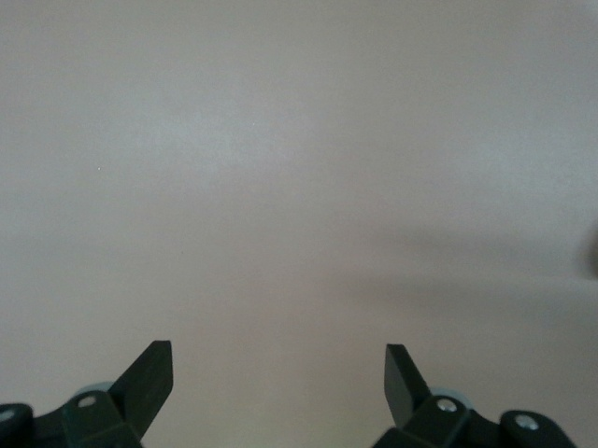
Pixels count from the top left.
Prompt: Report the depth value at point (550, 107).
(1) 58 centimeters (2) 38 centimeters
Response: 1

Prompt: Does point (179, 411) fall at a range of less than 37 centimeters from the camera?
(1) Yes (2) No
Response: 2

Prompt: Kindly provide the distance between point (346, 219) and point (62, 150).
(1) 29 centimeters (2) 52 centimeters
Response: 2

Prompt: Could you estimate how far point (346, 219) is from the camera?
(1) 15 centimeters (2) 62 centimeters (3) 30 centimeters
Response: 2

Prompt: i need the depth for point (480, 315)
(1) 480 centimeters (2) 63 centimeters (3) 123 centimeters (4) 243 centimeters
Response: 2

